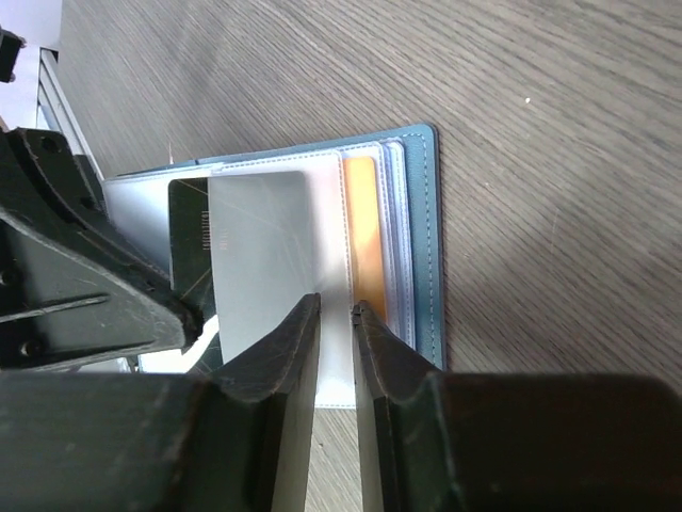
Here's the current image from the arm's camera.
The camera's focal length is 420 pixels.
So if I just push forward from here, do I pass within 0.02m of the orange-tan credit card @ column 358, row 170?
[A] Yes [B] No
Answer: [B]
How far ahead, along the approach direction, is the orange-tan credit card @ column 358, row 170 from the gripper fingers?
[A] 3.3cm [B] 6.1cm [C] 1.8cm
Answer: [A]
